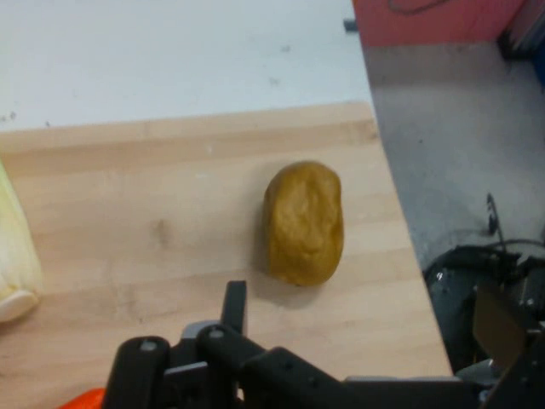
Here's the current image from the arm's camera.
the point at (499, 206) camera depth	1030 mm
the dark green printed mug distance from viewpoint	not in frame
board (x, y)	(129, 229)
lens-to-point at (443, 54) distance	1179 mm
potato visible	Y
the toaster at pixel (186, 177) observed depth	not in this picture
